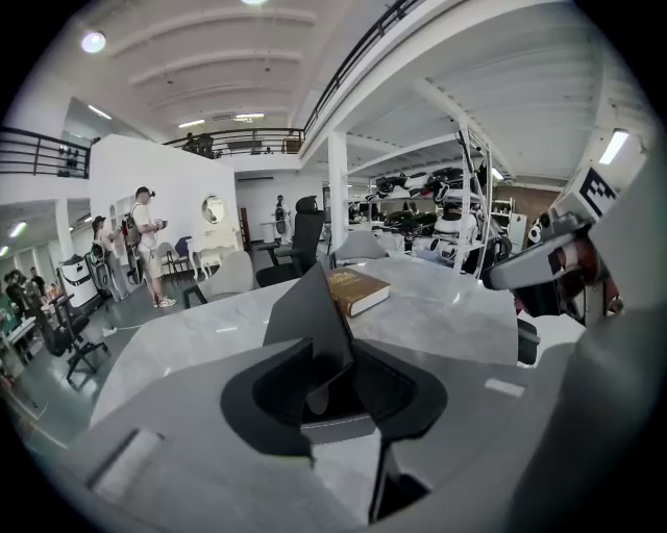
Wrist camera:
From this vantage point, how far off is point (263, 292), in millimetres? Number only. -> 534
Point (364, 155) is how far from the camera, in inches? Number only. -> 152.2
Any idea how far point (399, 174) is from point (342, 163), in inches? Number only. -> 38.9
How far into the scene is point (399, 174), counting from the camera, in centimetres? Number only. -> 206.0
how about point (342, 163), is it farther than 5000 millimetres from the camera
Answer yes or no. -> no
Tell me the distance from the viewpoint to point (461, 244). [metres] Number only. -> 0.957
